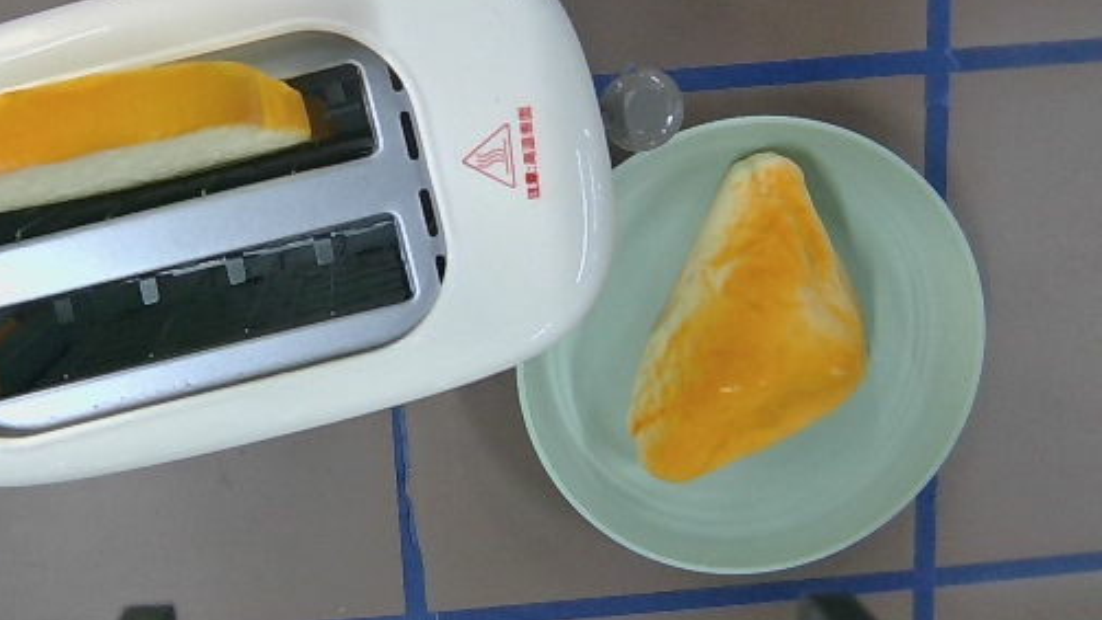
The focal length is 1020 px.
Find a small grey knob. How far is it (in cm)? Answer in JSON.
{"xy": [647, 104], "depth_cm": 29.6}
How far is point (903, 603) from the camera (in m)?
0.480
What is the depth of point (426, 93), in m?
0.268
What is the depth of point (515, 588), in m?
0.472
